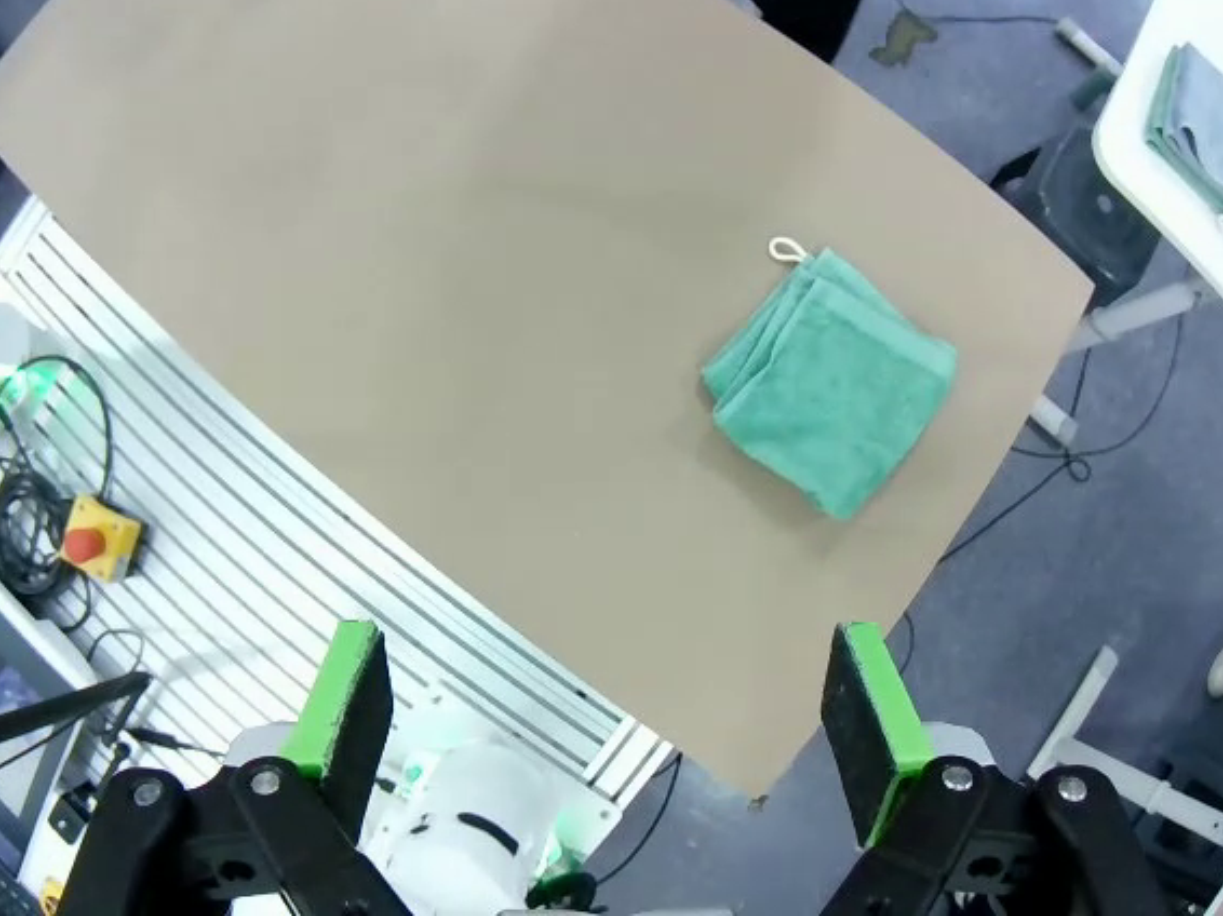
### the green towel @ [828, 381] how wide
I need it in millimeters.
About 173 millimeters

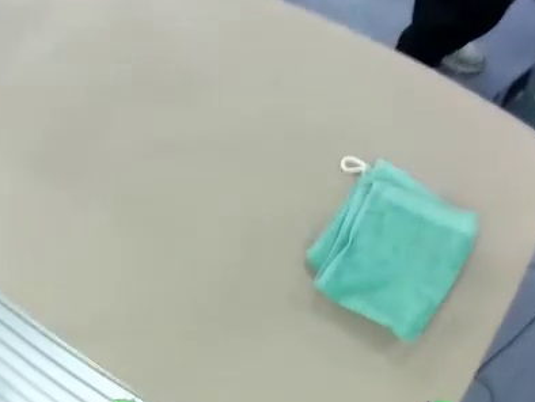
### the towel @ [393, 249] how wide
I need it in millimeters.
About 173 millimeters

